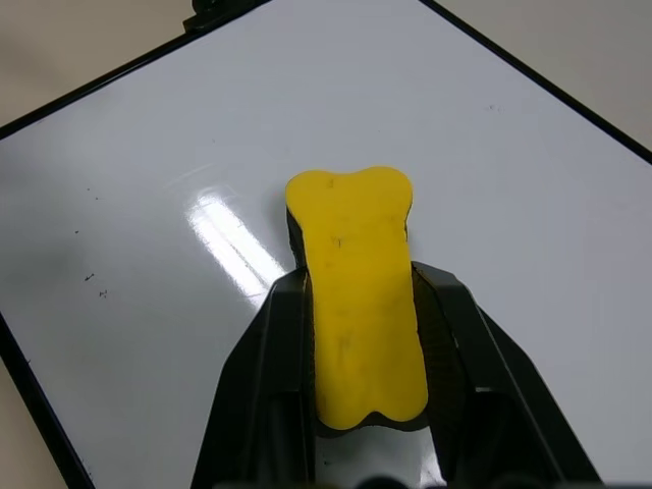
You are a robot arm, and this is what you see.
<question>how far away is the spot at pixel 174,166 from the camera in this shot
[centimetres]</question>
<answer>13.0 cm.</answer>
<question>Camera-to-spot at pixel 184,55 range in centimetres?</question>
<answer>15.0 cm.</answer>
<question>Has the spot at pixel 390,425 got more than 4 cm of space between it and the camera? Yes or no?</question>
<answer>Yes.</answer>
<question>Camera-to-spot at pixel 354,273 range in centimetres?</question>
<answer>9.7 cm.</answer>
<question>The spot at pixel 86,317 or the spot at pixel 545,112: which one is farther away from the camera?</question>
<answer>The spot at pixel 545,112.</answer>
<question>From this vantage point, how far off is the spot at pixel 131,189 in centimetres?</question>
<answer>12.7 cm.</answer>
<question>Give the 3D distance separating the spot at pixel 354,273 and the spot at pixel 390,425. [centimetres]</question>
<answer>3.4 cm.</answer>
